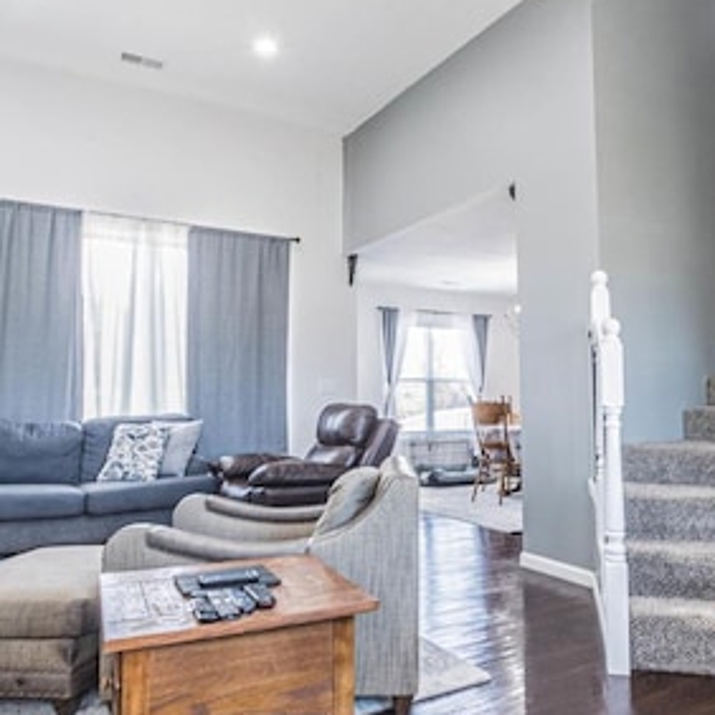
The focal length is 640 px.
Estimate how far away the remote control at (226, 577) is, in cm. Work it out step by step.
Opposite edges: (198, 582), (264, 574)
True size across the line of sight ≈ 18.6 cm
Apparent size = sqrt((264 - 198)^2 + (582 - 574)^2) = 66 px
Distance = focal length * true size / apparent size = 640 * 18.6 / 66 = 180.4 cm
